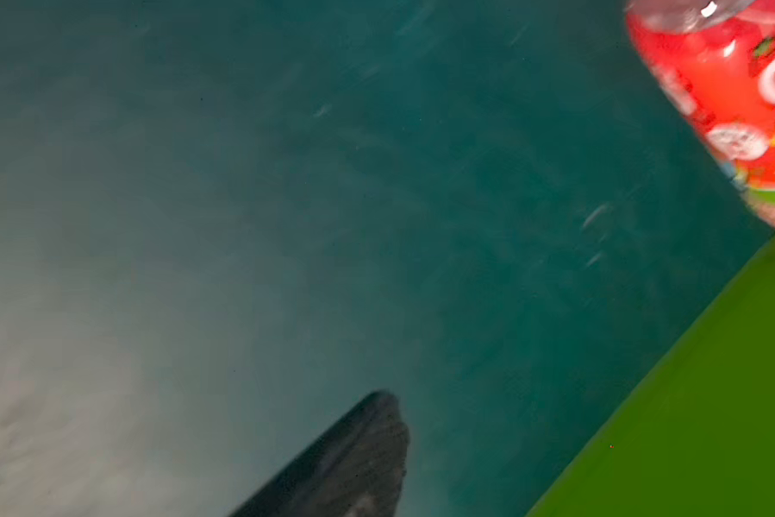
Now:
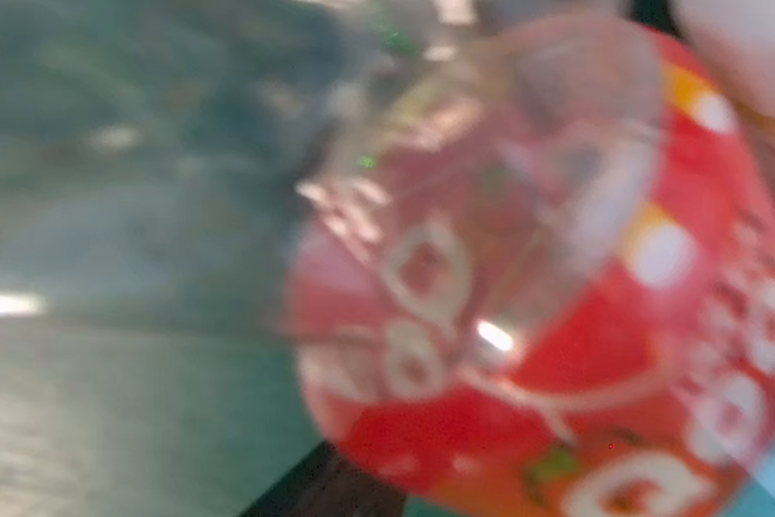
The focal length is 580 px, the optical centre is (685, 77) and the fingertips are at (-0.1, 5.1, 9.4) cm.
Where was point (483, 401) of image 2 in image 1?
[737, 21]
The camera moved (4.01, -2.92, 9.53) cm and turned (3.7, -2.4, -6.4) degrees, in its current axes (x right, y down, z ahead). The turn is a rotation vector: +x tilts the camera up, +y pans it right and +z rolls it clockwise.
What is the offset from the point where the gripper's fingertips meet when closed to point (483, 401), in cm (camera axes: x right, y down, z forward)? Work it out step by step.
Match in image 1: (737, 21)
Lens distortion: small, but non-square pixels can throw off triangulation
Depth ≈ 5.5 cm
Right of the camera ≈ -1.9 cm
Down from the camera ≈ 2.8 cm
Offset = (right, down, depth) - fingertips = (-1.9, 2.8, 5.5) - (-0.1, 5.1, 9.4) = (-1.8, -2.3, -3.9) cm
Would the fingertips close on that exact spot? no
